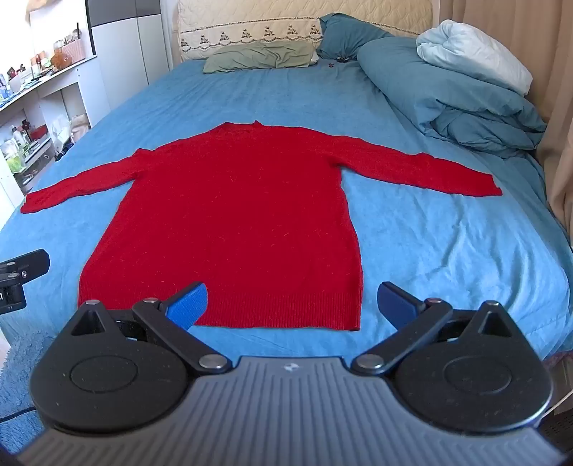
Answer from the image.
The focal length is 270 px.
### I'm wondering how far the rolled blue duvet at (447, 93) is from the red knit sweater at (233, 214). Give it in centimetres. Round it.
72 centimeters

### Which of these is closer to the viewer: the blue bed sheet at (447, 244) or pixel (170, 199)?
the blue bed sheet at (447, 244)

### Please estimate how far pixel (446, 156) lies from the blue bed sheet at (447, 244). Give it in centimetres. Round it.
36 centimeters

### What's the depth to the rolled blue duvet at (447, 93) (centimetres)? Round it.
64 centimeters

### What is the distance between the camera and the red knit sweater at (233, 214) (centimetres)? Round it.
49 centimeters

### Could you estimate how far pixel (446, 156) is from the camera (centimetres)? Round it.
66 centimeters

